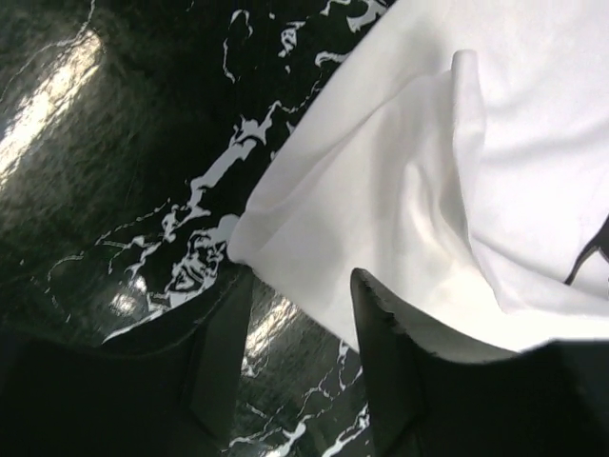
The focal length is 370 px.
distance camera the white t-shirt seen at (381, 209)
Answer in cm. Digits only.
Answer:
15.5
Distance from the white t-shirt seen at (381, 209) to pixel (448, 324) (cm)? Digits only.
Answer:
8.1
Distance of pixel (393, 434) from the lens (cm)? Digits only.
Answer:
8.4
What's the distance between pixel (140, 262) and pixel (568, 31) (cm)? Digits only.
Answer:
21.4
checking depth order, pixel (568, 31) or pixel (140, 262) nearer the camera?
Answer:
pixel (140, 262)
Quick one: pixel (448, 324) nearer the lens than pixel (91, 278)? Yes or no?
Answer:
no
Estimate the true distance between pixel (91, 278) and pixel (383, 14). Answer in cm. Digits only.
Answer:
14.8
